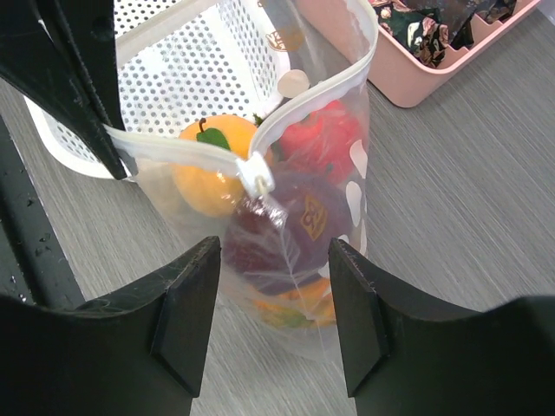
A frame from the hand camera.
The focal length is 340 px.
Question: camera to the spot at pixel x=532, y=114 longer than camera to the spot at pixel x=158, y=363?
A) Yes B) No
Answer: A) Yes

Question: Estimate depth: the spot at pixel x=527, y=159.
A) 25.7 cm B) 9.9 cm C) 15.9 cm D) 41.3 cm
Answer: D) 41.3 cm

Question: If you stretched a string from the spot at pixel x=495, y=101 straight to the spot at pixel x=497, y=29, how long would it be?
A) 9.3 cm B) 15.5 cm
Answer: A) 9.3 cm

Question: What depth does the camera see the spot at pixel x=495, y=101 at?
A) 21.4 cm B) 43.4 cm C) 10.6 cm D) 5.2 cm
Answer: B) 43.4 cm

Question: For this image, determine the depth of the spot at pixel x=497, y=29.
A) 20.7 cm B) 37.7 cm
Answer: B) 37.7 cm

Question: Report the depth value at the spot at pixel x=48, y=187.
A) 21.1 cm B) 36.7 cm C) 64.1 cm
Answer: B) 36.7 cm

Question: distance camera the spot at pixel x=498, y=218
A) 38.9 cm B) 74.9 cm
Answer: A) 38.9 cm

